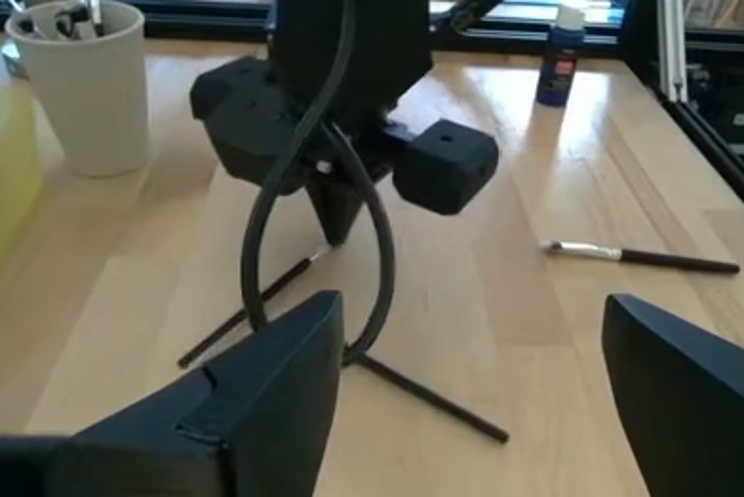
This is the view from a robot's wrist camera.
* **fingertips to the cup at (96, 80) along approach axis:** 12.2 in
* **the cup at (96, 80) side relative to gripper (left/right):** left
